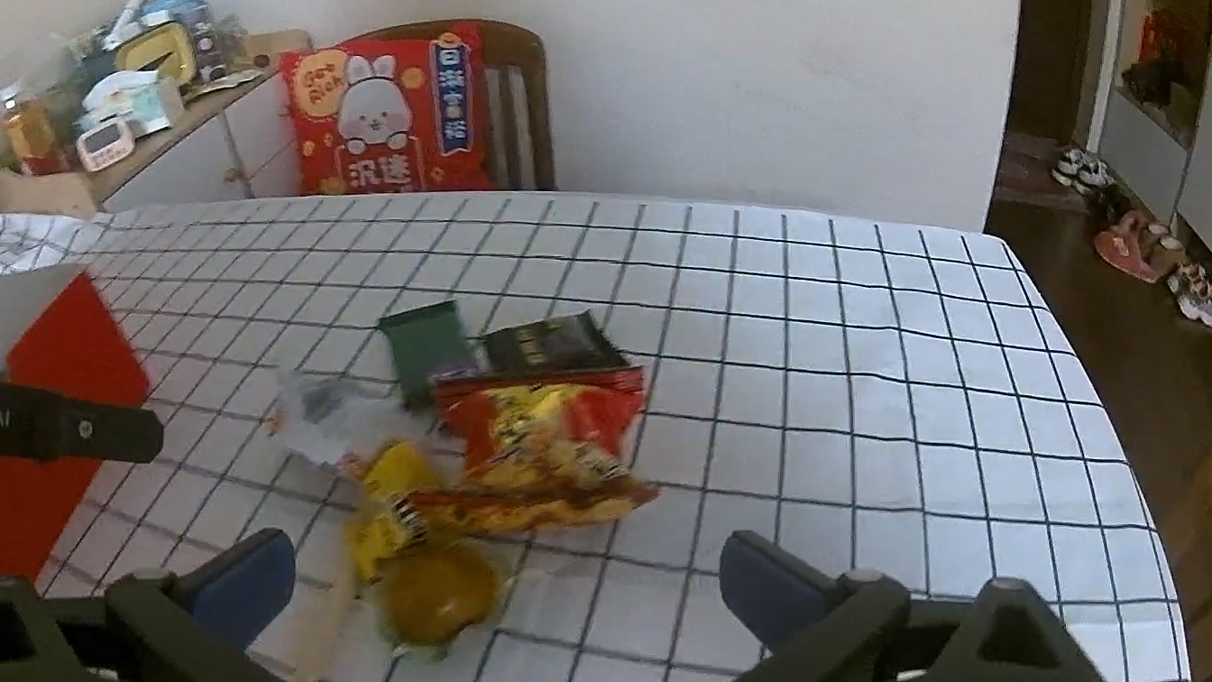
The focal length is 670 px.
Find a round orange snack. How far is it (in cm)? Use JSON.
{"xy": [440, 595], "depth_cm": 26.5}
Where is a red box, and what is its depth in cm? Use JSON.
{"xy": [6, 512], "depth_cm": 30.6}
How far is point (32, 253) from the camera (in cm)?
65.3
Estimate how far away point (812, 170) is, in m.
1.055
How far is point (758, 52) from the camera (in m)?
0.946
